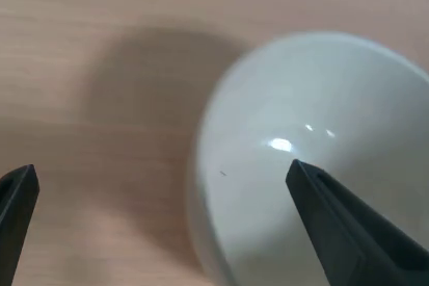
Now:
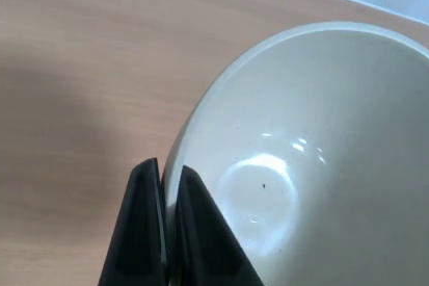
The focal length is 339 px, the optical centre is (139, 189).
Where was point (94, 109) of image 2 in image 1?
[134, 48]
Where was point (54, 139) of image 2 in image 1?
[66, 107]
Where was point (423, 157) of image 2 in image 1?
out of view
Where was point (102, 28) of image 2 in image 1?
out of view
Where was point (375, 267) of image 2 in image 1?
out of view
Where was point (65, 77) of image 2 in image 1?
out of view
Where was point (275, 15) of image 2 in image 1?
out of view
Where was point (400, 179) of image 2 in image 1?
out of view
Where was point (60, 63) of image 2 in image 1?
out of view
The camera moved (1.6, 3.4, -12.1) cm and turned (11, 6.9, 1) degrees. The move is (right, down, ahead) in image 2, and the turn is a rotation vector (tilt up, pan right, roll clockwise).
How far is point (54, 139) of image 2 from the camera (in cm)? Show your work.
In image 1: (66, 107)
Lens distortion: small
Without the rotation = (66, 107) rotated by (-11, -6.9, -1) degrees = (24, 174)
Disparity in y = 174 - 139 = 35 px
Pixels from centre = 174 - 189 = -15 px
Depth = (focal length · move down - pixels from centre · move ahead) / disparity = (339 · 3.4 - (-15) · (-12.1)) / 35 = (1152.6 - 181.5) / 35 = 971.1 / 35 = 27.7 cm
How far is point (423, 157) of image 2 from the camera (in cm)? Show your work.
In image 1: out of view, so can't triangulate
Depth by eye ≈ 14.4 cm
